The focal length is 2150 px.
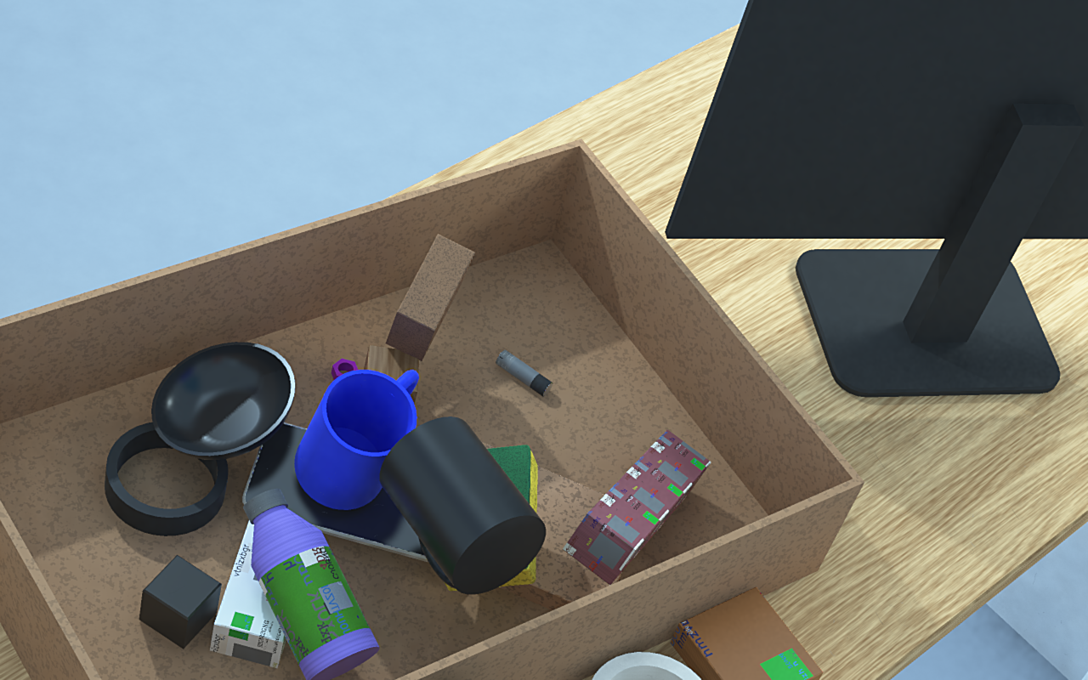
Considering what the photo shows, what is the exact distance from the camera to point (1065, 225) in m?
1.870

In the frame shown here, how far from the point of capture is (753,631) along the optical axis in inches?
64.90

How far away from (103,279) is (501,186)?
100.0cm

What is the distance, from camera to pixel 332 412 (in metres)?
1.633

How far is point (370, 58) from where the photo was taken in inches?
119.47

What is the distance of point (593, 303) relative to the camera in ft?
6.151

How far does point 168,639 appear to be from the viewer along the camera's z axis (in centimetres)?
156.6

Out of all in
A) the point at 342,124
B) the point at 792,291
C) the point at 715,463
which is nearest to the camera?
the point at 715,463

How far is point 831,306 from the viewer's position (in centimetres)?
192.4

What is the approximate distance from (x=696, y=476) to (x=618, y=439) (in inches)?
3.84

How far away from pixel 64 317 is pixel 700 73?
76.1cm

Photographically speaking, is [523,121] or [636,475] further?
[523,121]

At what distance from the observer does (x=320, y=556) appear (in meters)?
1.536

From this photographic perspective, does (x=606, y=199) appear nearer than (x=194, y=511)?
No

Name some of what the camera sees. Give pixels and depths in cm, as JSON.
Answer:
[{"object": "box", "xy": [636, 507], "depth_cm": 162.1}, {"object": "monitor", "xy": [903, 163], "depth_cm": 176.6}]

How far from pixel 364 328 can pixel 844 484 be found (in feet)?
1.408

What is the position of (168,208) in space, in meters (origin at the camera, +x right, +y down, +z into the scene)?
(-0.483, -0.169, 2.767)

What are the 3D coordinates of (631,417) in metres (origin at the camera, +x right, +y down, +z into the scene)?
(0.074, 0.065, 1.798)
